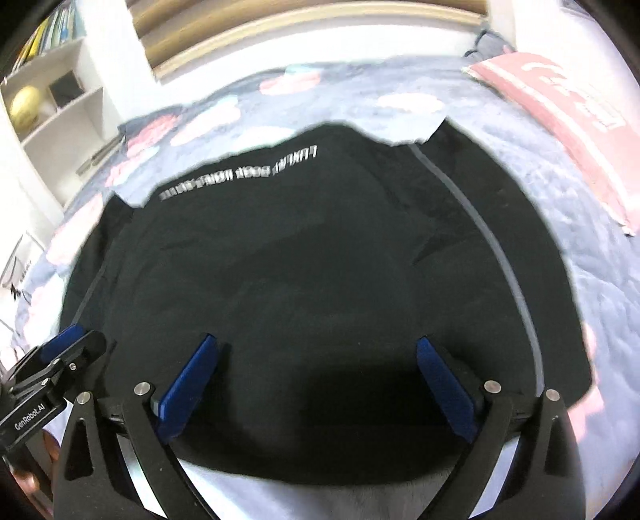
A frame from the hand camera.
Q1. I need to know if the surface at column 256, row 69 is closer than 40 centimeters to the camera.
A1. No.

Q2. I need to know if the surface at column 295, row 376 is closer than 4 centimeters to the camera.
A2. No.

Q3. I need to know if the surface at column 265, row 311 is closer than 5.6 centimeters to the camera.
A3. No.

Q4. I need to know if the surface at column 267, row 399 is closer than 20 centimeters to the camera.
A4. Yes.

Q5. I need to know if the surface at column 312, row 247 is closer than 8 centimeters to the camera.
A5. No.

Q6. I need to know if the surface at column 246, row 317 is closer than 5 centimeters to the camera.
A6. No.

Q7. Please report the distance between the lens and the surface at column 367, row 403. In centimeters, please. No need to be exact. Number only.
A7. 9

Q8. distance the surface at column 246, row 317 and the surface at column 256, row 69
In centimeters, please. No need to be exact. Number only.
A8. 98

